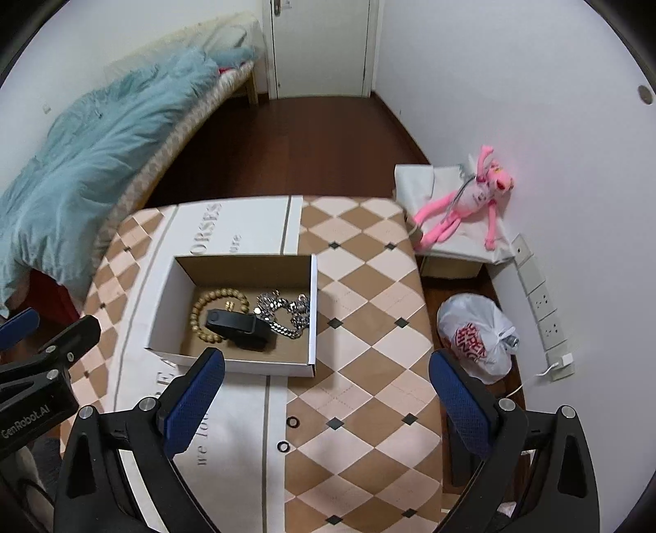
Operator: What's the z-distance of the surface at (345, 371) from the camera (inches)? Leave out the unit.
Robot: 10.9
Operator: Which lies at a shorter distance from the camera: the surface at (201, 328) or the surface at (272, 430)?
Robot: surface at (272, 430)
Operator: Calculate the distance from the surface at (441, 427) to the surface at (497, 276). [inches] Leave out the unit.
Robot: 27.8
Operator: Find the distance between the surface at (441, 427) and the camera. [inches] Leave out the unit.
Robot: 9.3
Operator: distance from camera to the surface at (497, 276) (inches)? Leave out the unit.
Robot: 28.9
Operator: How far is the surface at (479, 374) from where the picture was taken (inches)? Leave out the unit.
Robot: 23.5
Operator: I'd like to know the distance between the surface at (479, 374) and the surface at (513, 164). [inches] Leave out the unit.
Robot: 25.7
